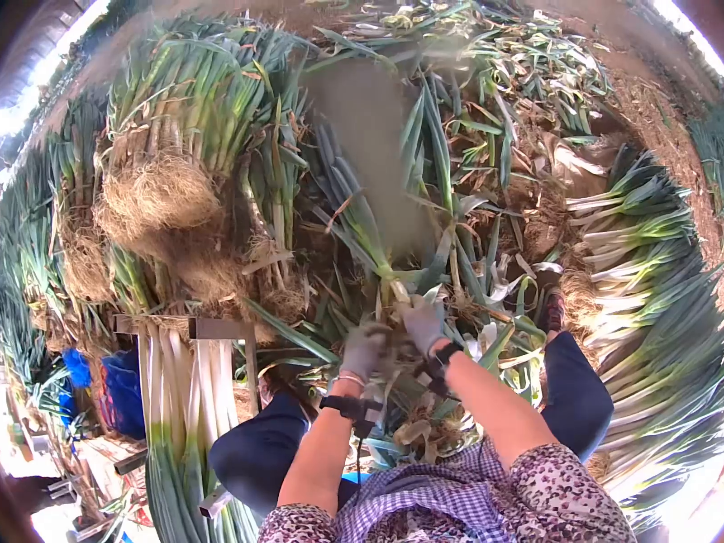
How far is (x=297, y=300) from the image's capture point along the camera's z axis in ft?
2.190

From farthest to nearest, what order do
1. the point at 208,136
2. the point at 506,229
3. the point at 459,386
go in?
1. the point at 506,229
2. the point at 208,136
3. the point at 459,386

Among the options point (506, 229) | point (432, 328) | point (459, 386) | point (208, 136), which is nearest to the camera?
point (459, 386)

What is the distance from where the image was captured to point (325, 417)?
0.364m

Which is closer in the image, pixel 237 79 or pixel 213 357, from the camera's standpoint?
pixel 213 357

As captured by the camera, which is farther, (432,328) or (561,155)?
(561,155)

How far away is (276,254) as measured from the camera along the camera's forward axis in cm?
67.2

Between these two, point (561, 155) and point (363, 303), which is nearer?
point (363, 303)

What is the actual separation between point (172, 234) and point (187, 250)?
55 millimetres

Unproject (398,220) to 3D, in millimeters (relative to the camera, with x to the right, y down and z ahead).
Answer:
(94, -131, 702)

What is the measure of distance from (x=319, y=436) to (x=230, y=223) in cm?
59.1

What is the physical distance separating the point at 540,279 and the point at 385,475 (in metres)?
0.709

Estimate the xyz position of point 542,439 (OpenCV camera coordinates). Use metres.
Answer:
(0.221, 0.211, 0.245)

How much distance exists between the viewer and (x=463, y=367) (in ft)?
1.269

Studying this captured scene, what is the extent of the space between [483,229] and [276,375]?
72.4 cm

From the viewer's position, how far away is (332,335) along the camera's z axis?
700 mm

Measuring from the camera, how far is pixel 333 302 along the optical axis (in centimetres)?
72.1

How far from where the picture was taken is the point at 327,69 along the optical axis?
0.900 metres

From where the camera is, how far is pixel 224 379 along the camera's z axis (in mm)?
524

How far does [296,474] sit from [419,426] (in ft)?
0.946

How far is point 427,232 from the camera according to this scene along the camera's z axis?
70.5 centimetres

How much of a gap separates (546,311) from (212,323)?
2.951 feet

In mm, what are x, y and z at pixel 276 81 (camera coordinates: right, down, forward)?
(-311, -666, 779)
